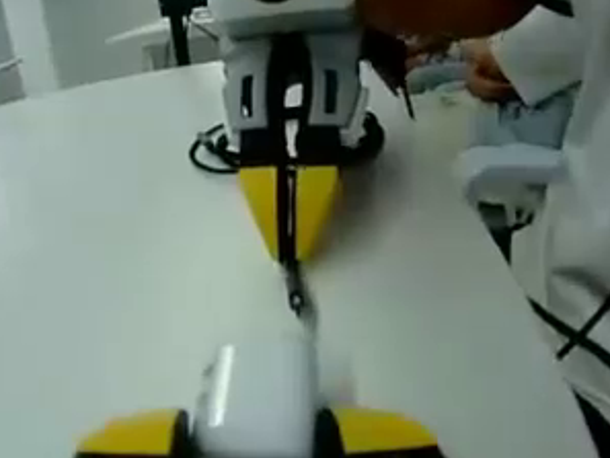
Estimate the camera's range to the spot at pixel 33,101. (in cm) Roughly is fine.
75 cm.
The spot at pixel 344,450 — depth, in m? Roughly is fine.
0.09 m.
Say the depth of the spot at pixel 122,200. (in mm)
317 mm.
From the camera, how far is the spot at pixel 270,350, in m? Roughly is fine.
0.13 m.
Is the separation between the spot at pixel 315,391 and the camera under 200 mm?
Yes.
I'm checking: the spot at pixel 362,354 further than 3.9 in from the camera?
Yes.
